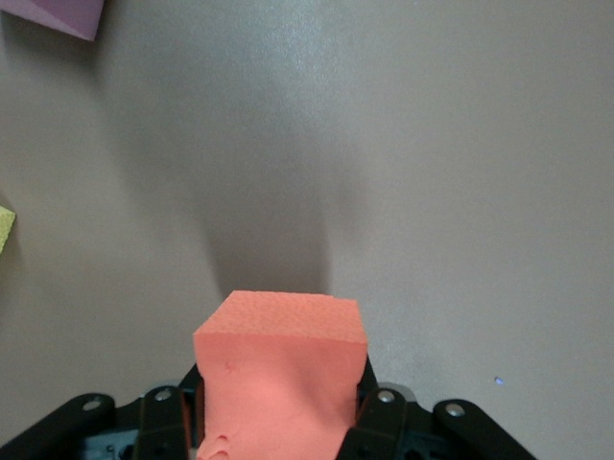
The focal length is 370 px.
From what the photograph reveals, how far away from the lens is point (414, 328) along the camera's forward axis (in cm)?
23.3

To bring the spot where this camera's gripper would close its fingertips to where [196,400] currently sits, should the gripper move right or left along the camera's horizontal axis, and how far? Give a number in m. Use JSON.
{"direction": "left", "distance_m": 0.028}

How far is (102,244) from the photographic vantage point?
234 millimetres

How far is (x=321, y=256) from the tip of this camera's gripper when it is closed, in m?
0.083

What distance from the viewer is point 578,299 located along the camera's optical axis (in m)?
0.227

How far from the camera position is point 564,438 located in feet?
0.780

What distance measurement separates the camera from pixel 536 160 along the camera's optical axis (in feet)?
0.718

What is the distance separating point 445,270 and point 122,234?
7.99 inches

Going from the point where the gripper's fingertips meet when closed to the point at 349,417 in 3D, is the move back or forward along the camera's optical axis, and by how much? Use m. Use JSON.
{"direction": "back", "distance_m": 0.034}

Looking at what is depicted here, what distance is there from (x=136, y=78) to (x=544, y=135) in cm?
24.5

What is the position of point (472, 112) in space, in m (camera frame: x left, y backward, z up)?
(-0.095, -0.217, 0.071)

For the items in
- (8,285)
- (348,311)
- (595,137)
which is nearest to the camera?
(348,311)

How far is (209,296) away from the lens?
23.5 centimetres

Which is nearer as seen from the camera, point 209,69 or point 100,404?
point 100,404

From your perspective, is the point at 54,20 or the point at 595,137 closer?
the point at 54,20

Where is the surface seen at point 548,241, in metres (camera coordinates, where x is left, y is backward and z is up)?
(-0.145, -0.224, -0.004)

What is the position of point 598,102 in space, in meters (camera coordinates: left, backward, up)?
(-0.167, -0.214, 0.077)

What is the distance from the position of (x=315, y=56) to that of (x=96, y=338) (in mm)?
226

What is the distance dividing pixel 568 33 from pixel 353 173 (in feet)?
0.475

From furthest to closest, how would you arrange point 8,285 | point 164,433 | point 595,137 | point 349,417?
point 8,285, point 595,137, point 349,417, point 164,433

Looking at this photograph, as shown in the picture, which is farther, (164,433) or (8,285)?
(8,285)

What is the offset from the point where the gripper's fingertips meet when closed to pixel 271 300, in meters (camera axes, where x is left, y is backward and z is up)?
(0.007, -0.004, 0.032)

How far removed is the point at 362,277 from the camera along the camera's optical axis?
0.230 metres

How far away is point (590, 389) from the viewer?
0.766ft

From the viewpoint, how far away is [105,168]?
229 millimetres

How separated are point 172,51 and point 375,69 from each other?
121 mm
